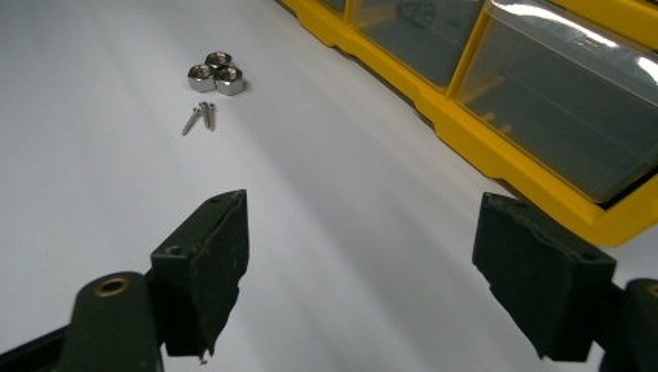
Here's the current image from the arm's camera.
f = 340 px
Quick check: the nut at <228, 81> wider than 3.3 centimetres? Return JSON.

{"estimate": false}

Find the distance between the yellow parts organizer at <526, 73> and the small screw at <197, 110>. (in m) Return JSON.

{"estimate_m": 0.222}

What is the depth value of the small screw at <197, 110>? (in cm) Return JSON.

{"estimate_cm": 25.2}

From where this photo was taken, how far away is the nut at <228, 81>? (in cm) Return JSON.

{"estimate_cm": 26.2}

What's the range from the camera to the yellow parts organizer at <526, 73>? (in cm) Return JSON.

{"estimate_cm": 19.7}

